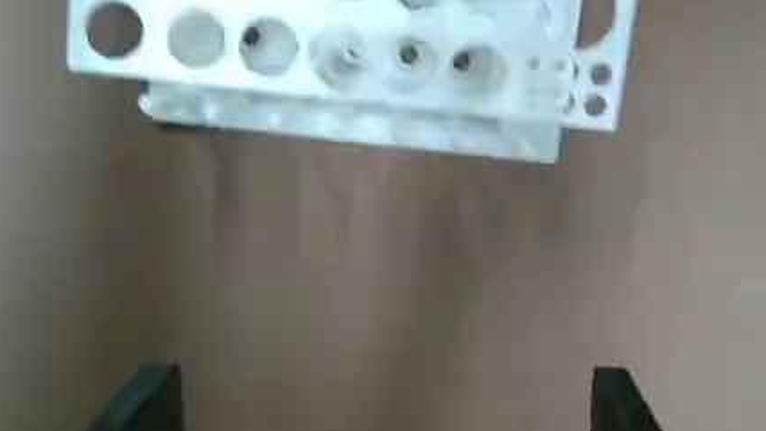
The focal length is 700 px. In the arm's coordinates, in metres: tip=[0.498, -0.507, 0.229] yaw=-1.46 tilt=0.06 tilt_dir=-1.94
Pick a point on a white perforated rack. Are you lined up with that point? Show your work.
White perforated rack: at (259, 20)
Going straight down, the gripper lands at: (398, 179)
Offset right in the picture: about -0.053 m
Offset up in the picture: about 0.083 m
Picture right, in the arm's axes = (cos(yaw), sin(yaw)) = (cos(-1.46), sin(-1.46)) = (0.111, -0.994)
Picture up, in the arm's axes = (-sin(yaw), cos(yaw)) = (0.994, 0.111)
Move = offset right * picture right + offset up * picture up = -0.053 * (0.111, -0.994) + 0.083 * (0.994, 0.111) = (0.077, 0.062) m
New position = tip + move = (0.498, -0.507) + (0.077, 0.062) = (0.575, -0.445) m
Distance to move = sqrt(0.077^2 + 0.062^2) = 0.099 m
Lined up (within 0.02 m)? 0.099 >= 0.02, so no
